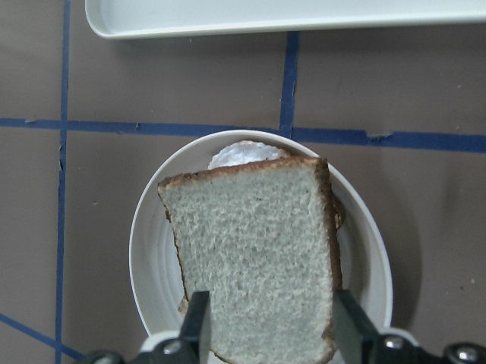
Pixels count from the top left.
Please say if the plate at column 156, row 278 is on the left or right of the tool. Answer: For the plate at column 156, row 278, it's left.
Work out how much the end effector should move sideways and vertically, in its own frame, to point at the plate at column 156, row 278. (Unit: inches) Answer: The gripper should go 3.4 in to the left and 1.3 in down.
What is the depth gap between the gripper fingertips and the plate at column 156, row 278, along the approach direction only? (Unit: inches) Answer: Something like 5.0 in.
